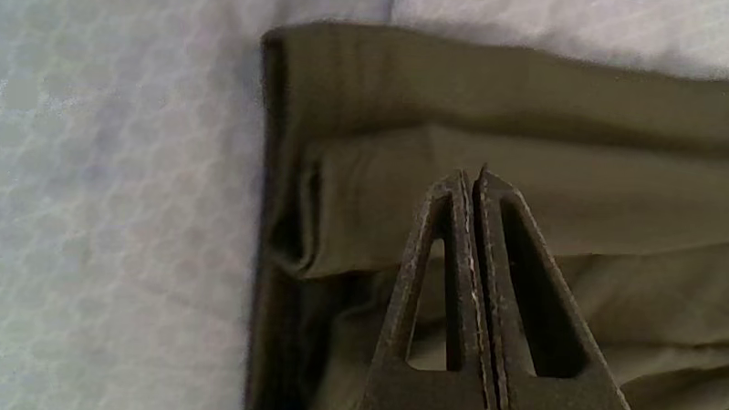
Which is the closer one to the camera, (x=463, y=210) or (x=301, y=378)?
(x=463, y=210)

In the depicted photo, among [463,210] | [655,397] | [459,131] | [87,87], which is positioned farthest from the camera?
[655,397]

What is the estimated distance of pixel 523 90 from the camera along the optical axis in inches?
7.69

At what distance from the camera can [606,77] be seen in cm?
20.9

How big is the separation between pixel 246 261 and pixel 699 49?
198 mm

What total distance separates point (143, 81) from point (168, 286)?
5.5 centimetres

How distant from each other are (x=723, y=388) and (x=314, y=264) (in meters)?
0.220

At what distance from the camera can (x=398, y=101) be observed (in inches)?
6.92

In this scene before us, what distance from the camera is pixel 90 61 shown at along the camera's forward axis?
0.491ft

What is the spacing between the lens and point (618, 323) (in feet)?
0.778

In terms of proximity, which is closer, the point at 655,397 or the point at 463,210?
the point at 463,210

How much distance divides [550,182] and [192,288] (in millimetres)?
121

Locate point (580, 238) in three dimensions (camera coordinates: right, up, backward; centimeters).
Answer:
(7.8, -1.2, -21.1)

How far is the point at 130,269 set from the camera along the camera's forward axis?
0.537 feet

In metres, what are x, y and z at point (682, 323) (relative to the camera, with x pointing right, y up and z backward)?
(0.141, -0.053, -0.254)

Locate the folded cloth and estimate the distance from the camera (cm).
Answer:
[654,157], 22.2 cm

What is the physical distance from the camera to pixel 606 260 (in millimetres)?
229

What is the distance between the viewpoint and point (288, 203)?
0.169 metres
